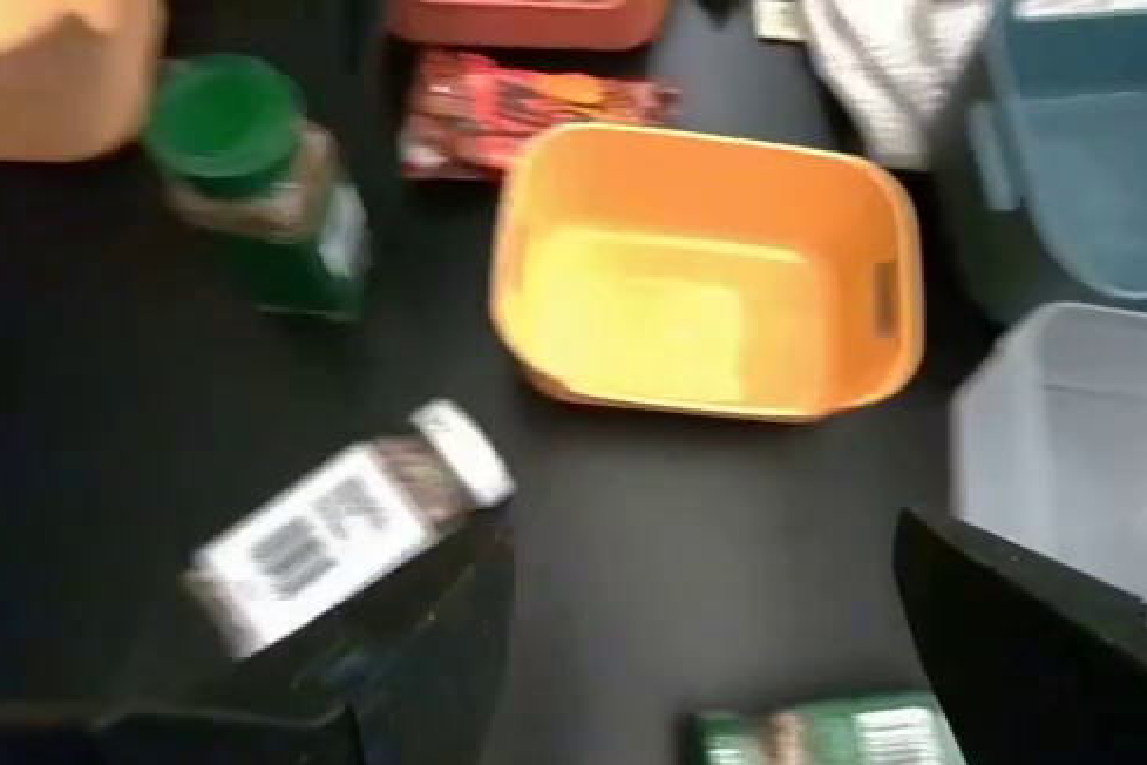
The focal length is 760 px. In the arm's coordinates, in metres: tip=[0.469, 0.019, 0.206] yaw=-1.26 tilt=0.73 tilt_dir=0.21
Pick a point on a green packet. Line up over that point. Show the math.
Green packet: pixel (838, 756)
Where the gripper would land: (607, 650)
Offset right in the picture ≈ 0.074 m
Offset up in the picture ≈ -0.037 m
Picture right, in the arm's axes = (cos(yaw), sin(yaw)) = (cos(-1.26), sin(-1.26)) = (0.306, -0.952)
Picture up, in the arm's axes = (-sin(yaw), cos(yaw)) = (0.952, 0.306)
Move = offset right · picture right + offset up · picture up = 0.074 · (0.306, -0.952) + (-0.037) · (0.952, 0.306) = (-0.013, -0.082) m
New position = tip + move = (0.469, 0.019) + (-0.013, -0.082) = (0.456, -0.063) m
Length of the move = √((-0.013)² + (-0.082)²) = 0.083 m
Lined up before moving (within 0.02 m)? 0.083 ≥ 0.02, so no
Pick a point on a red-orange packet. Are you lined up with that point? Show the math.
Red-orange packet: pixel (533, 106)
Where the gripper would land: (607, 650)
Offset right in the picture ≈ -0.039 m
Offset up in the picture ≈ 0.237 m
Picture right, in the arm's axes = (cos(yaw), sin(yaw)) = (cos(-1.26), sin(-1.26)) = (0.306, -0.952)
Picture up, in the arm's axes = (-sin(yaw), cos(yaw)) = (0.952, 0.306)
Move = offset right · picture right + offset up · picture up = -0.039 · (0.306, -0.952) + 0.237 · (0.952, 0.306) = (0.214, 0.110) m
New position = tip + move = (0.469, 0.019) + (0.214, 0.110) = (0.683, 0.129) m
Length of the move = √(0.214² + 0.110²) = 0.241 m
Lined up (within 0.02 m)? 0.241 ≥ 0.02, so no
